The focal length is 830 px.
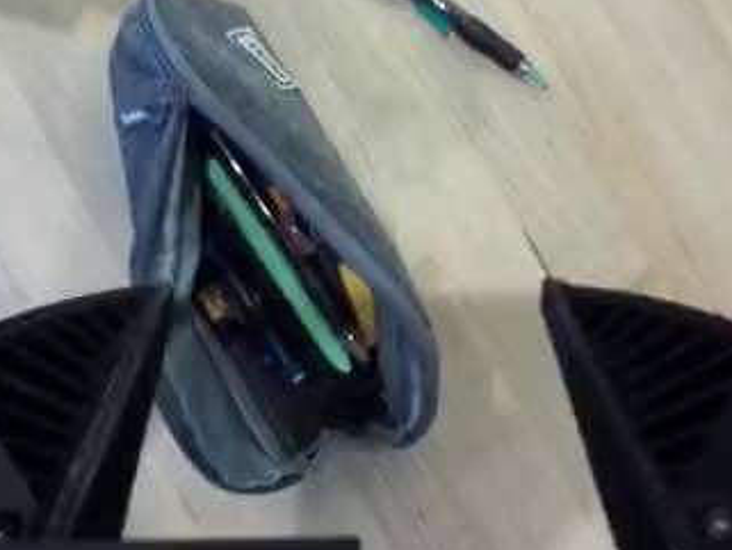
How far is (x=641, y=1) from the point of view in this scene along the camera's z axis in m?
0.417

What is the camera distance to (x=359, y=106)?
1.354ft

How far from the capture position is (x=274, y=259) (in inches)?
14.67

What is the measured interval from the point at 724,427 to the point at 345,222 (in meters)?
0.214

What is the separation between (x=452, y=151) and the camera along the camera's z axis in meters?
0.414

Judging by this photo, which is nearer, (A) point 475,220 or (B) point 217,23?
(B) point 217,23

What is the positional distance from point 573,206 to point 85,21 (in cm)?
26.1

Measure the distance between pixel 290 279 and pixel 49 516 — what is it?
0.260 m

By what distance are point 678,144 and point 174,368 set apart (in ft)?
0.879

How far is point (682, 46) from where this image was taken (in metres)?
0.418

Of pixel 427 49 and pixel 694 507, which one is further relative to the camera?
pixel 427 49

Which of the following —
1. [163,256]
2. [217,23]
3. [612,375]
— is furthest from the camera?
[217,23]

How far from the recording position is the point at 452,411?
415mm

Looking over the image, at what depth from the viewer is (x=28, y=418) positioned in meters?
0.136

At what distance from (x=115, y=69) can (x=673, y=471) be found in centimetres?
32.7

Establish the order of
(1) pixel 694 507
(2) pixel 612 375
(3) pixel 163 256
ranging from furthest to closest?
(3) pixel 163 256 → (2) pixel 612 375 → (1) pixel 694 507

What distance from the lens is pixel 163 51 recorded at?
1.061 feet

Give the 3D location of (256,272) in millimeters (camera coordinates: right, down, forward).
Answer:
(-50, -1, 376)

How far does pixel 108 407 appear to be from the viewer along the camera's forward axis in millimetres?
141

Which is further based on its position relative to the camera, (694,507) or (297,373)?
(297,373)

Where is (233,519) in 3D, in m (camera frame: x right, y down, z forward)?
(-0.065, 0.119, 0.413)

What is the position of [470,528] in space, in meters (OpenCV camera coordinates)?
(0.051, 0.123, 0.415)

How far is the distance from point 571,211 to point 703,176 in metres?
0.069
